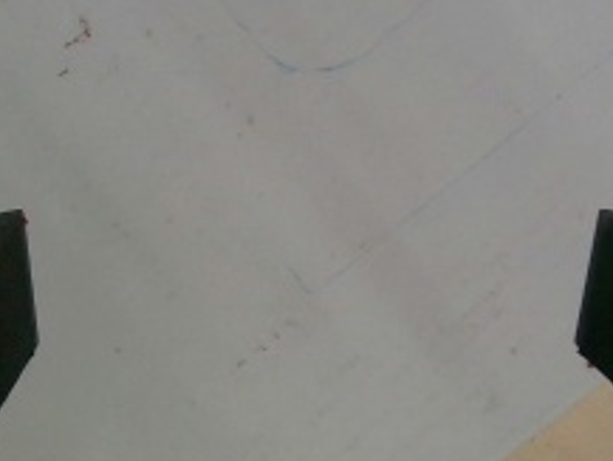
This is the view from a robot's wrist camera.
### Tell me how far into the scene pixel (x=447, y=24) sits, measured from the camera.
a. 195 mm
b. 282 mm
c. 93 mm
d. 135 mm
b

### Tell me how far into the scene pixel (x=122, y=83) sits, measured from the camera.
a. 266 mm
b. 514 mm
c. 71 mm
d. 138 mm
a

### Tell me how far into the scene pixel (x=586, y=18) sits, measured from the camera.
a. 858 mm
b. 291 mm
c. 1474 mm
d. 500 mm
b

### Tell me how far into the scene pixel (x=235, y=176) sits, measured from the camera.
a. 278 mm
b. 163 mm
a

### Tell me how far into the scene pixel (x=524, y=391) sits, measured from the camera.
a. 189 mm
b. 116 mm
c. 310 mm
c

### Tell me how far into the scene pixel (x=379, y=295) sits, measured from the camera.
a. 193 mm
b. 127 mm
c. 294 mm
c

